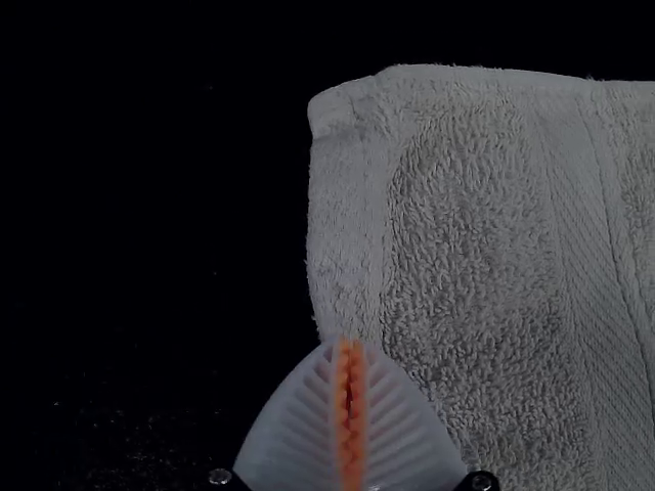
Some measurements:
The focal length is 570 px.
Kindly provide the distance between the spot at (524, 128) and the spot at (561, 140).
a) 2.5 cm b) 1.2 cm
b)
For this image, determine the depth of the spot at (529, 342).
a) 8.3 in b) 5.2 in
b)
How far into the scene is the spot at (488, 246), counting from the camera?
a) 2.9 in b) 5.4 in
b)
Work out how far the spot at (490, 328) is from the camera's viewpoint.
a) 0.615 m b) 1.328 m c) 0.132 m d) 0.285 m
c)
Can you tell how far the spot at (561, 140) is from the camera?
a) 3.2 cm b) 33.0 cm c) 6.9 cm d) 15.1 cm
d)
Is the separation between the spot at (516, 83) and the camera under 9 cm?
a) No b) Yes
a)
